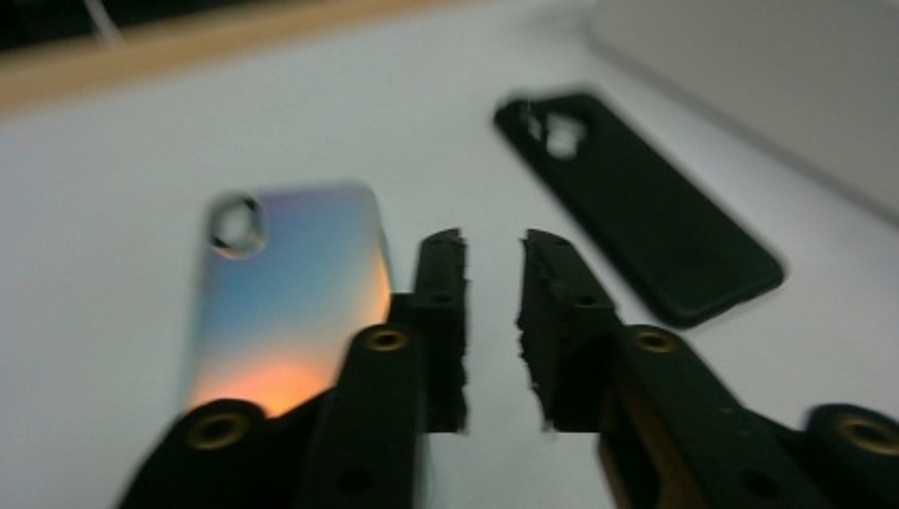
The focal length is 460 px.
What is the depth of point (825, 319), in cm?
21.1
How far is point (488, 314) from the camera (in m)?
0.193
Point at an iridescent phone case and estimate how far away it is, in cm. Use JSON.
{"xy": [295, 291], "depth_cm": 18.1}
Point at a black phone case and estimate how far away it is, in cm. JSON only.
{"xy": [698, 268], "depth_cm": 20.9}
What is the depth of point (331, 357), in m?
0.166
